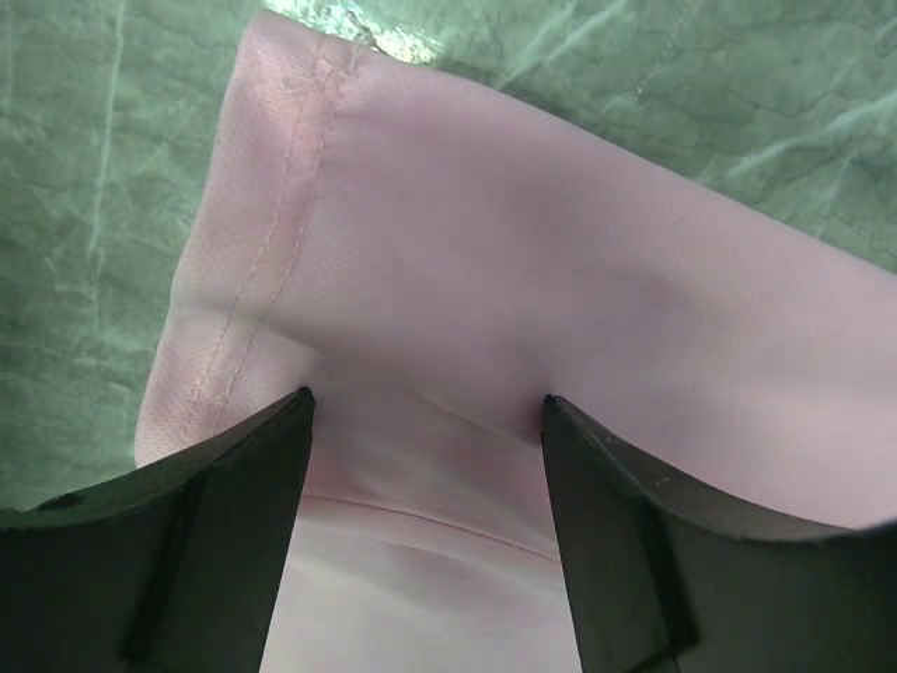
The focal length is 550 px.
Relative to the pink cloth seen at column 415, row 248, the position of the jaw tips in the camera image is lower.
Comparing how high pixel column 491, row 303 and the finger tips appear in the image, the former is higher.
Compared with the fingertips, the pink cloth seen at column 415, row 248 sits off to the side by 0.2 centimeters to the left.
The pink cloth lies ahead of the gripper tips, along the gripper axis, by 2.0 centimeters.
